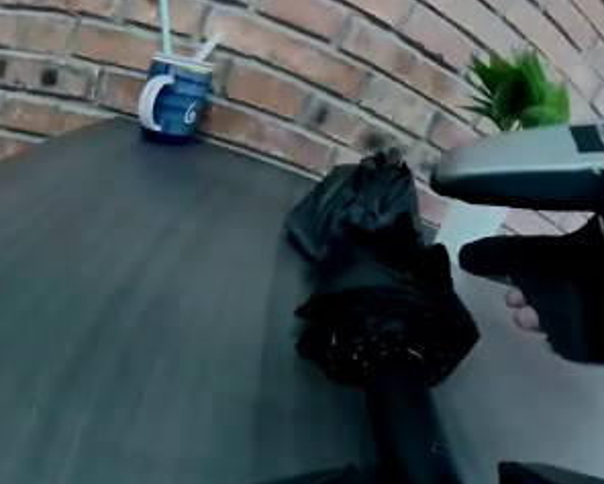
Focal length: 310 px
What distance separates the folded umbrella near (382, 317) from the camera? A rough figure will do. Maybe 137 millimeters.
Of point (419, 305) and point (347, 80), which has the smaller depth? Should be point (419, 305).
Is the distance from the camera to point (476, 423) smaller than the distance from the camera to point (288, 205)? yes
